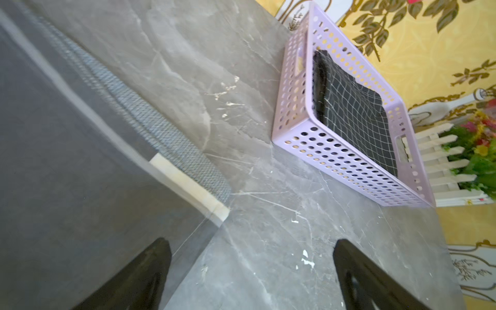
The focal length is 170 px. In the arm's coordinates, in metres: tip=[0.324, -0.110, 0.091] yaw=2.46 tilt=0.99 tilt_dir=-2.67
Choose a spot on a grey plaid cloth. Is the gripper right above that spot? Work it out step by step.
Grey plaid cloth: at (348, 109)
Where the gripper would land: (201, 240)
Offset right in the image ≈ 0.234 m
Offset up in the image ≈ 0.194 m
Image right, in the arm's axes = (cos(yaw), sin(yaw)) = (cos(2.46), sin(2.46)) = (-0.777, 0.630)
Image up, in the arm's axes = (-sin(yaw), cos(yaw)) = (-0.630, -0.777)
Move = offset right * image right + offset up * image up = 0.234 * (-0.777, 0.630) + 0.194 * (-0.630, -0.777) = (-0.304, -0.003) m
Target = tip + move = (0.324, -0.110) + (-0.304, -0.003) = (0.020, -0.113) m
Length of the move = sqrt((-0.304)^2 + (-0.003)^2) = 0.304 m
Lined up (within 0.02 m)? 0.304 >= 0.02, so no
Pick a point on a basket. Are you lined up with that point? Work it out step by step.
Basket: at (300, 133)
Where the gripper would land: (201, 240)
Offset right in the image ≈ 0.103 m
Offset up in the image ≈ 0.113 m
Image right, in the arm's axes = (cos(yaw), sin(yaw)) = (cos(2.46), sin(2.46)) = (-0.777, 0.630)
Image up, in the arm's axes = (-sin(yaw), cos(yaw)) = (-0.630, -0.777)
Move = offset right * image right + offset up * image up = 0.103 * (-0.777, 0.630) + 0.113 * (-0.630, -0.777) = (-0.151, -0.023) m
Target = tip + move = (0.324, -0.110) + (-0.151, -0.023) = (0.173, -0.133) m
Length of the move = sqrt((-0.151)^2 + (-0.023)^2) = 0.153 m
Lined up (within 0.02 m)? 0.153 >= 0.02, so no
